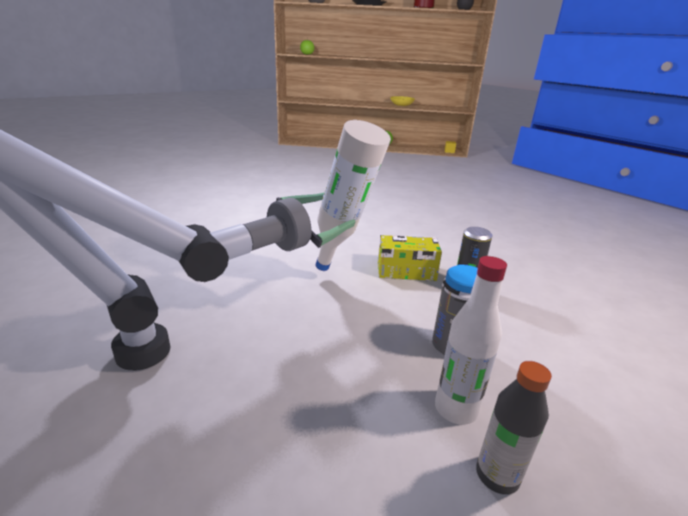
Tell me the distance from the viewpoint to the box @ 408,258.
Around 83.3 cm.
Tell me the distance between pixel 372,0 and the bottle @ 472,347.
Around 154.3 cm.
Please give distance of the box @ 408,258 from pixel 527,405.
Around 45.8 cm.
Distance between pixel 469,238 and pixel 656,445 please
Around 40.1 cm.
